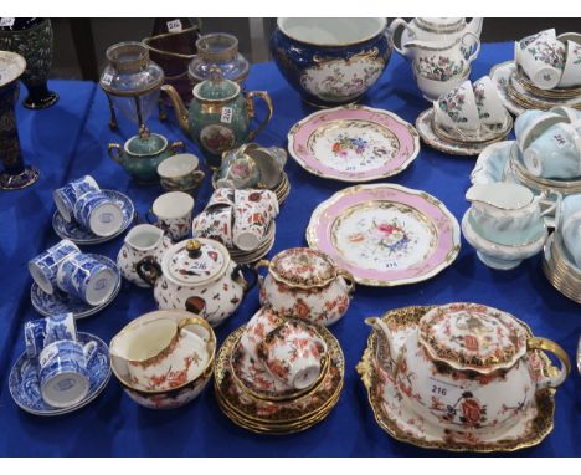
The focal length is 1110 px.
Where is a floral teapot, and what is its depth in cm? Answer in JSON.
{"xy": [469, 368], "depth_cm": 130.5}
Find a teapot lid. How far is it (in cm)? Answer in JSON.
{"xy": [472, 337], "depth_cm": 132.1}
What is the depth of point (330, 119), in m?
1.973
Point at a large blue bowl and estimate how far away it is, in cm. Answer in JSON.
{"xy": [332, 56], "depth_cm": 189.4}
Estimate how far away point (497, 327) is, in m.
1.335
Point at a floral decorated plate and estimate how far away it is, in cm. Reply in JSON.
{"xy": [432, 432], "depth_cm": 138.0}
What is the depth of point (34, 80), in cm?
204.7
